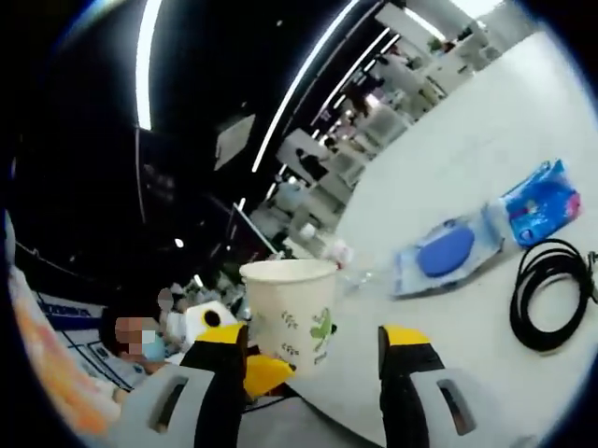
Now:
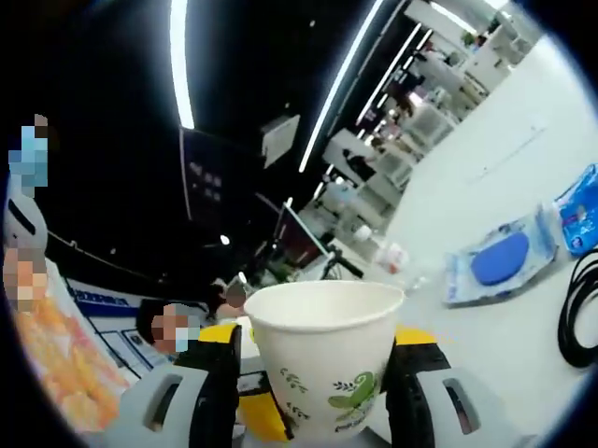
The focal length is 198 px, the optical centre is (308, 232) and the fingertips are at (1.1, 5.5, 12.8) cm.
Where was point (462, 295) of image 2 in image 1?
[407, 287]
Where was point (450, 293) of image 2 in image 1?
[396, 286]
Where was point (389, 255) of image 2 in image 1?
[334, 251]
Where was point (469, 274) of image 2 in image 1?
[415, 267]
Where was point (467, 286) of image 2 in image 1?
[413, 278]
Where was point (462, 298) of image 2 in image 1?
[408, 290]
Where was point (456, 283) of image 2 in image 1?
[402, 276]
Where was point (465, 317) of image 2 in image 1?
[413, 308]
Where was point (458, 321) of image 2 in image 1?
[406, 312]
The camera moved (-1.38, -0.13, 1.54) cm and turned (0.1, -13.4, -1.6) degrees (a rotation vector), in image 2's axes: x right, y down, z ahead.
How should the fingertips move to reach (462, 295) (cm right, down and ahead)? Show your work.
In image 1: (407, 287)
Lens distortion: too large to triangulate
Depth by eye ≈ 22.2 cm
Right of the camera ≈ 23.4 cm
Down from the camera ≈ 9.5 cm
From the fingertips = (right, down, depth) - fingertips = (23.4, 9.5, 22.2) - (1.1, 5.5, 12.8) = (22.3, 4.0, 9.4) cm
Would closing now pinch that exact spot? no
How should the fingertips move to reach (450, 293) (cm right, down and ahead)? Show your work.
In image 1: (396, 286)
Lens distortion: too large to triangulate
Depth by eye ≈ 24.6 cm
Right of the camera ≈ 22.9 cm
Down from the camera ≈ 9.8 cm
From the fingertips = (right, down, depth) - fingertips = (22.9, 9.8, 24.6) - (1.1, 5.5, 12.8) = (21.8, 4.3, 11.8) cm
Would closing now pinch that exact spot? no
